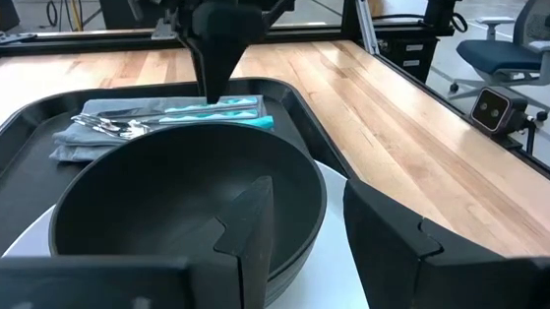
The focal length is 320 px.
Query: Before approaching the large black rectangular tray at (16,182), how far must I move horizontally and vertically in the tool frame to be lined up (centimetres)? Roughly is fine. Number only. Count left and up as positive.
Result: (+28, -10)
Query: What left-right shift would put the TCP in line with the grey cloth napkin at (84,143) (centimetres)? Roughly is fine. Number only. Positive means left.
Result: +22
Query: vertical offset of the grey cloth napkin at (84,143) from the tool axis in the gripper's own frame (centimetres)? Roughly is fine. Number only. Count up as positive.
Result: -7
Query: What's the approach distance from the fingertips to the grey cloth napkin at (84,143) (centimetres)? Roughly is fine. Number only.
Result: 22
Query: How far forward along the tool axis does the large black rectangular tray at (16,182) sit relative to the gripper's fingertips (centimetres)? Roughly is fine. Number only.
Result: 19
